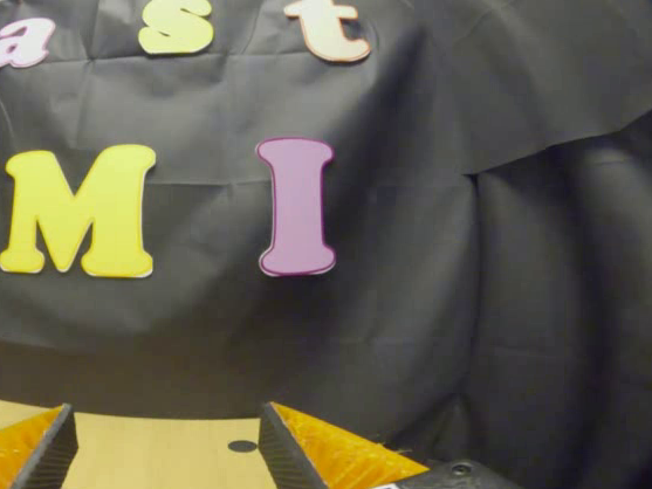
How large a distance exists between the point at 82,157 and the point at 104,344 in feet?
1.52

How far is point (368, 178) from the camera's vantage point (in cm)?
77.9

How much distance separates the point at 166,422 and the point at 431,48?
47.37 inches

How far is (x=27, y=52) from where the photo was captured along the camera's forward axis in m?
0.66

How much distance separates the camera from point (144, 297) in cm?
65.2

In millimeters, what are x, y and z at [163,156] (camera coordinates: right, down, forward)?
(-323, -210, 697)

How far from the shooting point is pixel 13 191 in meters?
0.61

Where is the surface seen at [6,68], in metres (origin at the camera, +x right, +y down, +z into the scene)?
(-0.799, -0.576, 0.634)

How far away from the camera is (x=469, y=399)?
0.74m

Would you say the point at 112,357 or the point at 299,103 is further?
the point at 299,103

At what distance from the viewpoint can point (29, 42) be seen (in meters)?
0.67

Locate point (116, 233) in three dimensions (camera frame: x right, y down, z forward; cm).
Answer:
(-40.6, -2.5, 65.1)

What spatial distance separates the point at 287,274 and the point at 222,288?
127 millimetres

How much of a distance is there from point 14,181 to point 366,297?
827 mm

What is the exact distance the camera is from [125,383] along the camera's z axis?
0.64 meters

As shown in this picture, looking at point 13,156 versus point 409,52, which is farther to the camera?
point 409,52

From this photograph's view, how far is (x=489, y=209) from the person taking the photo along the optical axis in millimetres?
759

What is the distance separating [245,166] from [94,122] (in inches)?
14.64

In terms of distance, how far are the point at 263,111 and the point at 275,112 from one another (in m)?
0.03

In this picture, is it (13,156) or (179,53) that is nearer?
(13,156)

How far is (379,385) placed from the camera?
772mm
